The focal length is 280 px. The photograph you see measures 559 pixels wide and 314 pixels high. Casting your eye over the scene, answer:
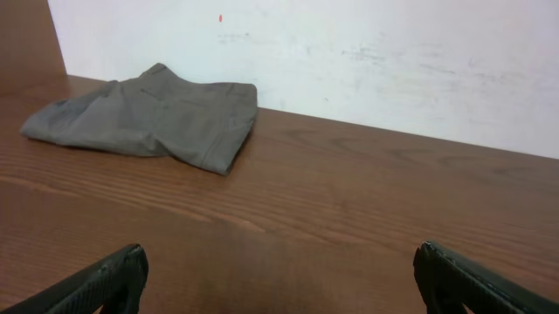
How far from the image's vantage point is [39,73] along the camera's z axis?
22.47 inches

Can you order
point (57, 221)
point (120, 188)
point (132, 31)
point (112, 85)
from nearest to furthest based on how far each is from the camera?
1. point (57, 221)
2. point (120, 188)
3. point (112, 85)
4. point (132, 31)

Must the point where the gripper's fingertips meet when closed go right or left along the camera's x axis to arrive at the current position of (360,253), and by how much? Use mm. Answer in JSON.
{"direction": "right", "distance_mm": 89}

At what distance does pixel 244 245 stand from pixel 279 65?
38.6cm

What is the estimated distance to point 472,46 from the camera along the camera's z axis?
507 mm

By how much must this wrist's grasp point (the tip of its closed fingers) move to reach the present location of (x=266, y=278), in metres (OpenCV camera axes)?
(-0.013, 0.083, 0.177)

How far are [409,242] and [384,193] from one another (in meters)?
0.093

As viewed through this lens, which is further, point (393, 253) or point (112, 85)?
point (112, 85)

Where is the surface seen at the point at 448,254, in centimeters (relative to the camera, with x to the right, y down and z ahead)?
(4.8, 2.8, 8.0)

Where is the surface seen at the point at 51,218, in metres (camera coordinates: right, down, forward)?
(-0.243, 0.064, 0.297)

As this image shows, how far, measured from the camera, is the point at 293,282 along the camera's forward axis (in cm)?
27.3

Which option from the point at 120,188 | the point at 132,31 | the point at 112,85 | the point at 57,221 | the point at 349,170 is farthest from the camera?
the point at 132,31

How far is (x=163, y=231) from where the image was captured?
0.993 ft

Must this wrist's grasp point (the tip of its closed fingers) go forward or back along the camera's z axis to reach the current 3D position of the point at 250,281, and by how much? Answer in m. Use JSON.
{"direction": "forward", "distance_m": 0.172}

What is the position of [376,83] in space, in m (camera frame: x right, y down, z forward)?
(0.188, -0.148, 0.561)

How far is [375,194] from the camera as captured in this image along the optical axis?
41.0cm

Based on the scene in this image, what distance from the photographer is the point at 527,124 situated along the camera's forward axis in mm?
566

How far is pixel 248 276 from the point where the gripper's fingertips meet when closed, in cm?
19.6

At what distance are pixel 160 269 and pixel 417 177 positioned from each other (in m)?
0.399

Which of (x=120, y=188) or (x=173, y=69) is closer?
(x=120, y=188)

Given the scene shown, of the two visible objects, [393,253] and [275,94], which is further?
[275,94]

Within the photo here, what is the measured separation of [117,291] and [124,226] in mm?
253

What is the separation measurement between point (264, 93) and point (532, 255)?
50.1cm

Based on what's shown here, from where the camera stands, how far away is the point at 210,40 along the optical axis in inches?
21.98

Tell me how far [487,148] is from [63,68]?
3.086 feet

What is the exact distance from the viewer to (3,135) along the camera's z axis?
41.0 cm

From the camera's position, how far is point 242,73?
0.585 metres
